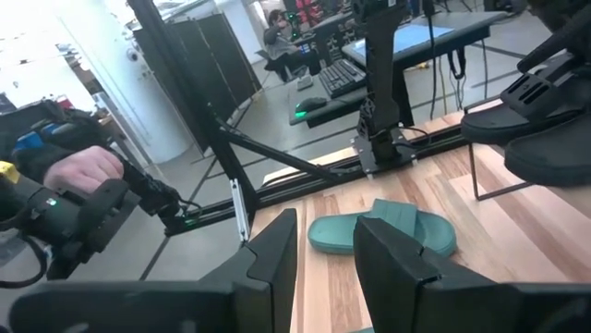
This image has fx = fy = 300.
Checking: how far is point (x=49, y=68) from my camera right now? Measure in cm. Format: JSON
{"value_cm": 377}
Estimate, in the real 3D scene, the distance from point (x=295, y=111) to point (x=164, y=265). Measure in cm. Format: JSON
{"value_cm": 186}
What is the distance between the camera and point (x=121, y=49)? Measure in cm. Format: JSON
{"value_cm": 406}
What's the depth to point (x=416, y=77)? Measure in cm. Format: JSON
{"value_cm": 361}
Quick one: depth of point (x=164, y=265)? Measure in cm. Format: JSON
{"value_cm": 235}
